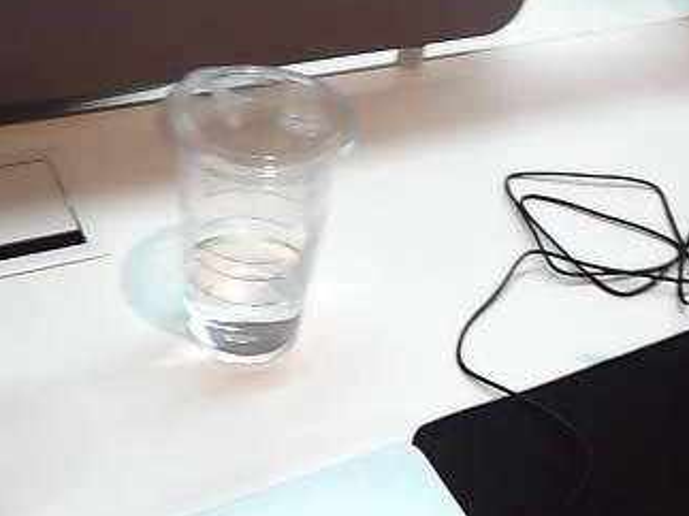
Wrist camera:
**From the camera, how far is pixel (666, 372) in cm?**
57.2

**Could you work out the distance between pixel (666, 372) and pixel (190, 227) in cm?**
29.1

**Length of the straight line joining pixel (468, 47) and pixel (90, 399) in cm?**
50.2

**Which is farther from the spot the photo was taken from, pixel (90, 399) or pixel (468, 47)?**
pixel (468, 47)

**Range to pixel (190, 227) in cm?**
48.7

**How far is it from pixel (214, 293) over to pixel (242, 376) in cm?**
5.4

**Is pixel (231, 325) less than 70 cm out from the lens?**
Yes

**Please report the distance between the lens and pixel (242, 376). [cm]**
53.3

